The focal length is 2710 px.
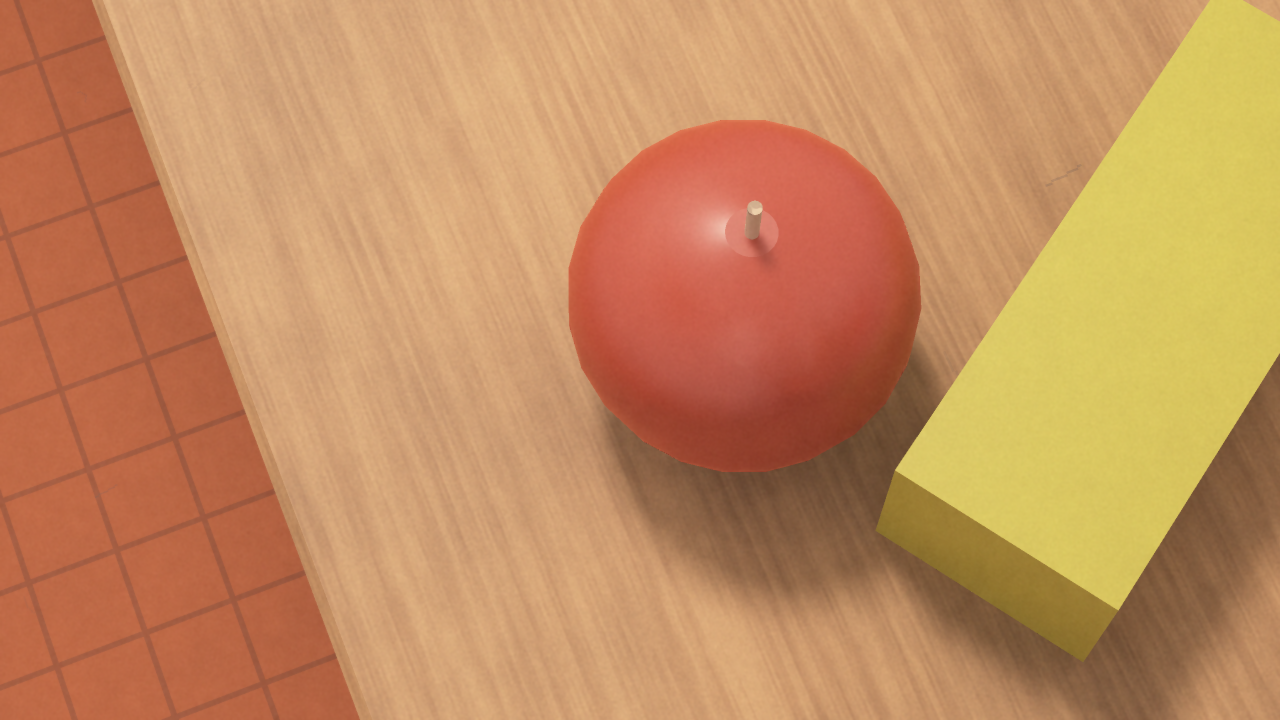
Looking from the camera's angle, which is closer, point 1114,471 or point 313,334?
point 1114,471

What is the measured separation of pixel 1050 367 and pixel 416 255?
0.12 m

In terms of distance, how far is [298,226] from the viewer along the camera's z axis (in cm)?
50.8

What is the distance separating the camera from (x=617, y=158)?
0.51 m

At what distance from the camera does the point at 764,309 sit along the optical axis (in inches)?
17.50

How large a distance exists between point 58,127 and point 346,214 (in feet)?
3.00

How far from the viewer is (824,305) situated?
44.7 cm

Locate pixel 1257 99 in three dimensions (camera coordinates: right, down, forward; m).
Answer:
(0.110, -0.046, 0.481)

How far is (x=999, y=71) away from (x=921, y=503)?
0.335ft

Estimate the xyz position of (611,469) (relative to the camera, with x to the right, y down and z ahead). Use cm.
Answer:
(-0.5, 2.0, 49.2)

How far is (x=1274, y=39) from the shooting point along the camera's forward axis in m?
0.48

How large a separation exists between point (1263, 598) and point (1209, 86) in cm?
9.2

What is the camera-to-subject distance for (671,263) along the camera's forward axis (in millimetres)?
448

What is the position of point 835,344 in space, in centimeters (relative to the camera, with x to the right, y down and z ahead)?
(3.2, -0.3, 44.8)

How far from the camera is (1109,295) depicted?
467 millimetres

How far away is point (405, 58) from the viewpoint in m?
0.52

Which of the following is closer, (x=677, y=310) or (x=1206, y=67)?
(x=677, y=310)

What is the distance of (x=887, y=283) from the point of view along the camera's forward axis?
0.45 metres

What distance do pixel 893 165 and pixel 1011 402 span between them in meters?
0.07

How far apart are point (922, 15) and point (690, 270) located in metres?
0.10

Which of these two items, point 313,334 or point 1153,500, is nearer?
point 1153,500
